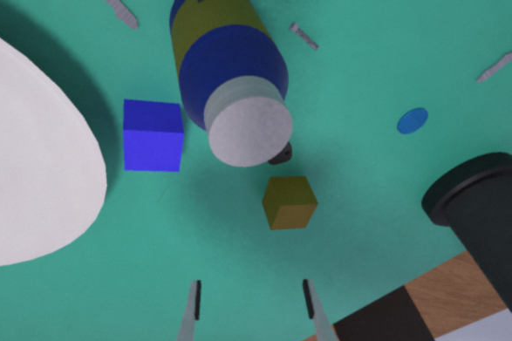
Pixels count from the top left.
### Work out how far left or right the cube at (289, 202) is from the claw. [cm]
3.7 cm to the right

### Work out how far left or right the block at (152, 136) is from the claw. [cm]
5.1 cm to the left

### Work out how far left or right the coin is from the claw. [cm]
12.9 cm to the right

### Work out how far left or right the bolt is from the claw. [cm]
3.2 cm to the right

### Work out how far left or right the bottle is from the claw. [cm]
0.8 cm to the left

### Work out how far left or right point (4, 28) is from the claw. [cm]
11.4 cm to the left

### Ignoring left-right and up-down, how far ahead of the fingers along the approach axis is the cube at (289, 202), in cm?
10.8 cm

